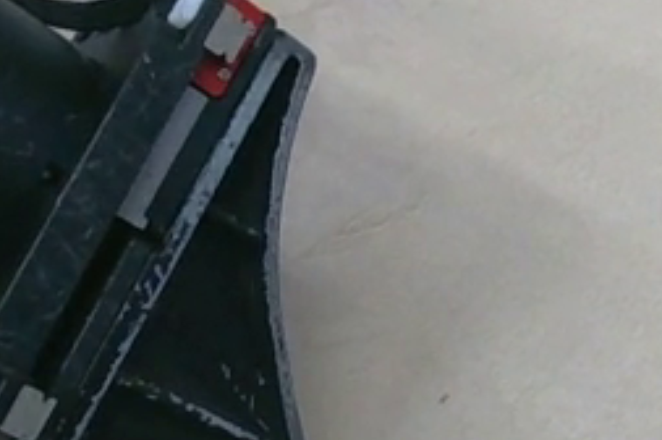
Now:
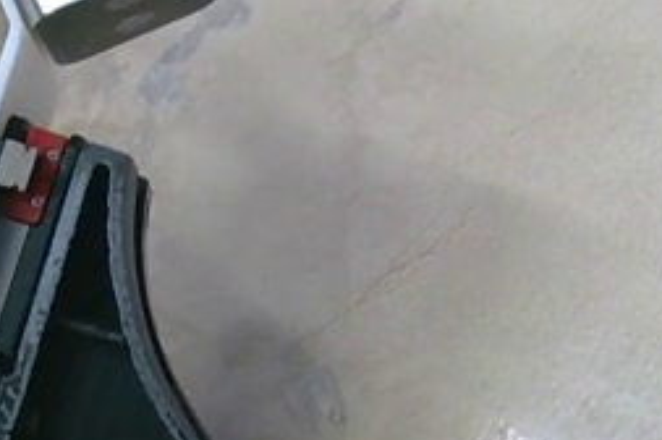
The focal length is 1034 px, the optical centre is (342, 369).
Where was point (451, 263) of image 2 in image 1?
[401, 238]
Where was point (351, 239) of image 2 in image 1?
[297, 193]
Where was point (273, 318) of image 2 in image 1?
hidden
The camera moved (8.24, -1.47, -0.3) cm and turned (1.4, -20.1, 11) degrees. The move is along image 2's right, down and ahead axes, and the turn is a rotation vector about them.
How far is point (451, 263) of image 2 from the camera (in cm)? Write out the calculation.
In image 1: (401, 238)
Lens distortion: small
With the camera's turn undone = (401, 238) rotated by (-1.4, 20.1, -11) degrees = (758, 208)
Disparity in x = 758 - 451 = 307 px
Pixels from centre = 758 - 342 = 416 px
Depth = (focal length * move right - pixels from centre * move ahead) / disparity = (1034 * 8.24 - 416 * (-0.3)) / 307 = (8520.16 - (-124.8)) / 307 = 8644.96 / 307 = 28.2 cm
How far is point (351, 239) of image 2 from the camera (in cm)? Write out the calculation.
In image 1: (297, 193)
Lens distortion: small
With the camera's turn undone = (297, 193) rotated by (-1.4, 20.1, -11) degrees = (635, 188)
Disparity in x = 635 - 351 = 284 px
Pixels from centre = 635 - 342 = 293 px
Depth = (focal length * move right - pixels from centre * move ahead) / disparity = (1034 * 8.24 - 293 * (-0.3)) / 284 = (8520.16 - (-87.9)) / 284 = 8608.06 / 284 = 30.3 cm
